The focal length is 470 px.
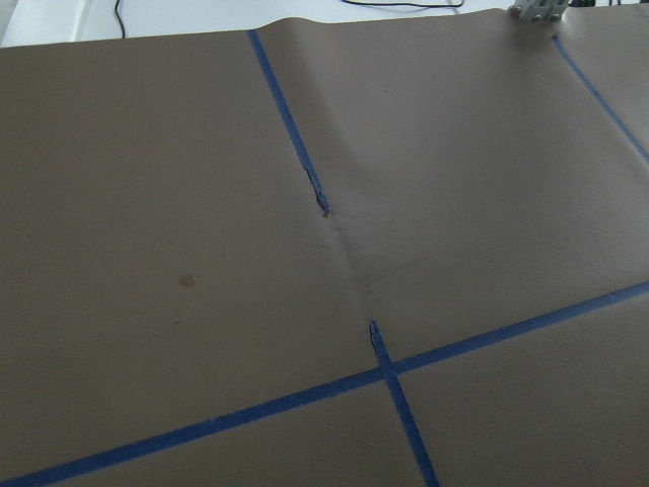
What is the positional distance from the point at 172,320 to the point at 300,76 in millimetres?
263

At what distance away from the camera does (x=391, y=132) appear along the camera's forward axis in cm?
44.3

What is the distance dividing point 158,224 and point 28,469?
0.581 ft

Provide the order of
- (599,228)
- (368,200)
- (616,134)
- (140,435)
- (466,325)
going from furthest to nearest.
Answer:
1. (616,134)
2. (599,228)
3. (368,200)
4. (466,325)
5. (140,435)

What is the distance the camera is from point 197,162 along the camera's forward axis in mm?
392

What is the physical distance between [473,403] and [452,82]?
321mm

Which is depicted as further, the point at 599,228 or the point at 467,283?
the point at 599,228

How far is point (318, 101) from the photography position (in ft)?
1.462

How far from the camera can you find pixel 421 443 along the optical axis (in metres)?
0.320

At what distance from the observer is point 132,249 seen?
13.72 inches

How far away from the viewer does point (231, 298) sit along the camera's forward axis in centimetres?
34.4

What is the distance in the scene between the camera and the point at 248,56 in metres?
0.457

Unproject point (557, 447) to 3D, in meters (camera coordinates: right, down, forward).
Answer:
(0.166, 0.144, 0.335)

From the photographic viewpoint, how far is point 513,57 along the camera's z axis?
1.723ft

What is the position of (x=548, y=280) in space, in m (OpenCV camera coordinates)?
(0.188, 0.029, 0.398)

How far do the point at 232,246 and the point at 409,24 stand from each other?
0.333 m

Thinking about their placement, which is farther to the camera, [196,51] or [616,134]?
[616,134]

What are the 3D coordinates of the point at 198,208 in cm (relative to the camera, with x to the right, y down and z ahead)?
(-10.0, -3.0, 37.3)

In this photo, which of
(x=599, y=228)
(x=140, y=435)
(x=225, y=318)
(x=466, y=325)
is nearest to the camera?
(x=140, y=435)

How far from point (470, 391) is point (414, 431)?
53 millimetres

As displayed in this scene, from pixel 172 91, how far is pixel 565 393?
16.07 inches

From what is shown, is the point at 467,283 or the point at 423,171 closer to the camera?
the point at 467,283

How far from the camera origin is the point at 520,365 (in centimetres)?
35.9
